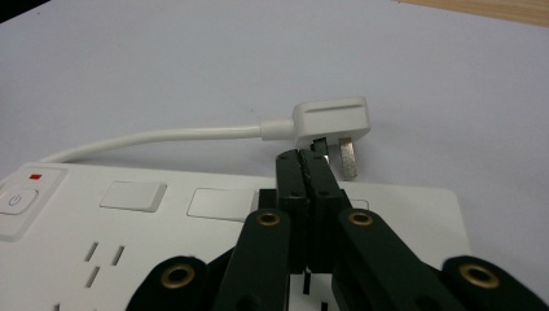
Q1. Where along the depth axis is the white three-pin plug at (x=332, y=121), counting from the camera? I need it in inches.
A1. Roughly 5 inches

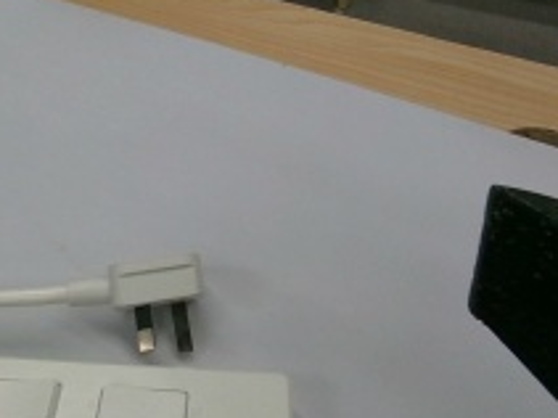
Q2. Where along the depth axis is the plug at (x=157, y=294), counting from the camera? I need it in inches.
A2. Roughly 8 inches

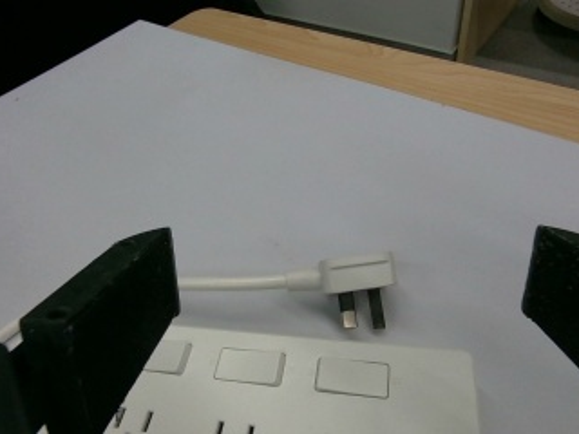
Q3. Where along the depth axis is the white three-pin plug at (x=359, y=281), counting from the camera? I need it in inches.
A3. Roughly 7 inches

